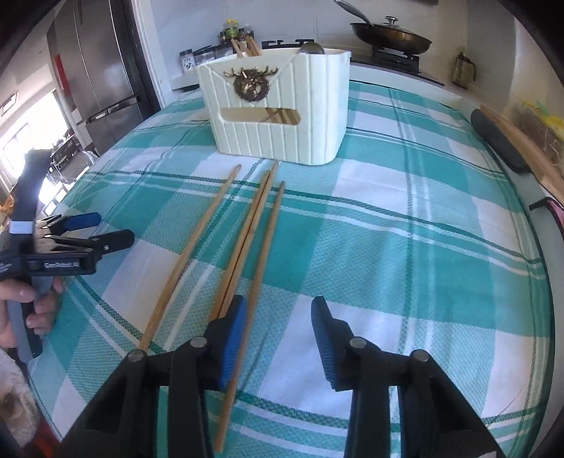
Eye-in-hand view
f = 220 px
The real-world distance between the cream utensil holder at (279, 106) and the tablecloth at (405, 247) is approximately 17 centimetres.
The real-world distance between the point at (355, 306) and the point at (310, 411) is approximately 7 centimetres.
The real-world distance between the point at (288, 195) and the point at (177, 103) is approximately 55 centimetres.
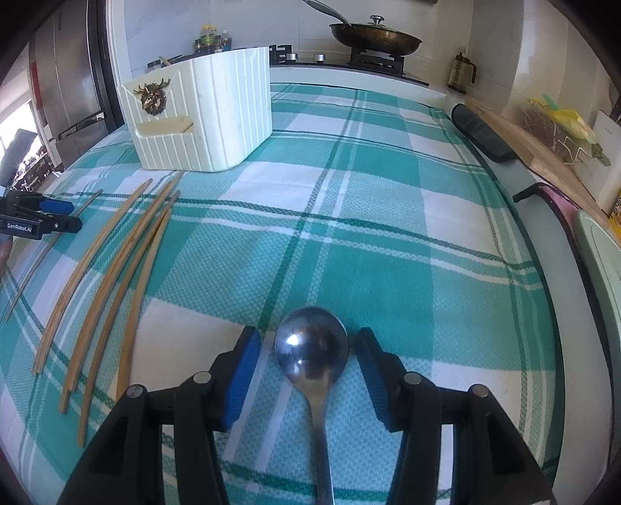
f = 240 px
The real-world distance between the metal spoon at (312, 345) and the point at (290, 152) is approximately 21 centimetres.
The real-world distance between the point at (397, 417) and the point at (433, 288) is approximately 10 centimetres.
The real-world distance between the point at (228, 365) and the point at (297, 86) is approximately 62 centimetres.
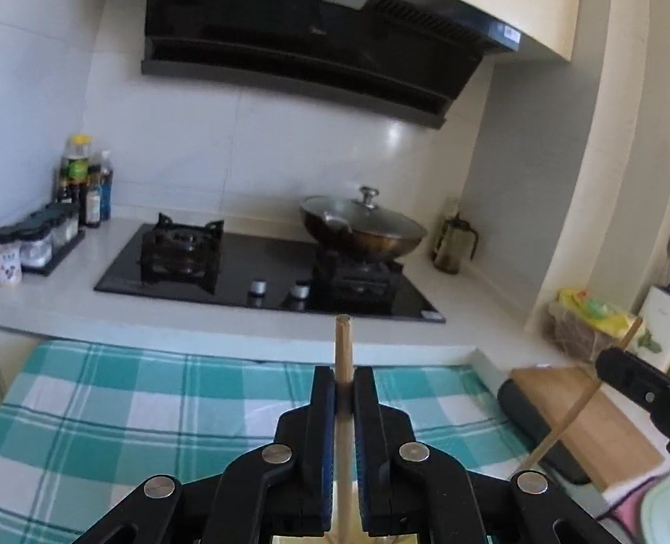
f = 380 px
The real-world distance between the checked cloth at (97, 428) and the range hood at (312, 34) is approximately 92 centimetres.
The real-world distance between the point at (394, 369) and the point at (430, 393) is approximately 9 centimetres.
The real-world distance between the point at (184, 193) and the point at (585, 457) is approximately 114 centimetres.
